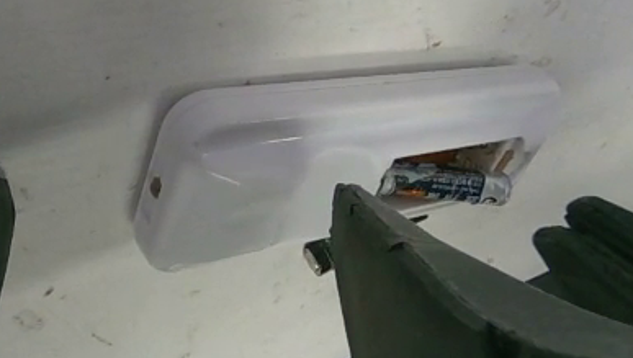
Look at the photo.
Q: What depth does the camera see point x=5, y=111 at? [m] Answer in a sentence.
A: The depth at point x=5, y=111 is 0.130 m.
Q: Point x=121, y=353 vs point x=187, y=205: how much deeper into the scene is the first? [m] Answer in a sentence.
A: In this image, point x=121, y=353 is behind point x=187, y=205 by roughly 0.061 m.
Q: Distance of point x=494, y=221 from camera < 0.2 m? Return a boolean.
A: False
